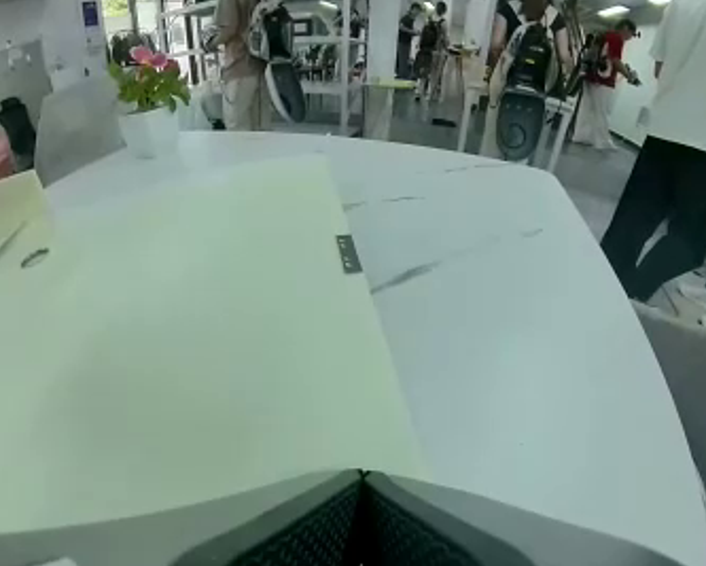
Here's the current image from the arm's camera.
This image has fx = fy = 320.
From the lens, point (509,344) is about 16.4 cm away.
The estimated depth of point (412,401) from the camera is 14.1 cm.
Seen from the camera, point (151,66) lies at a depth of 36.5 cm.
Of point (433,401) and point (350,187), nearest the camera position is point (433,401).
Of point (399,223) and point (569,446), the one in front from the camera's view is point (569,446).
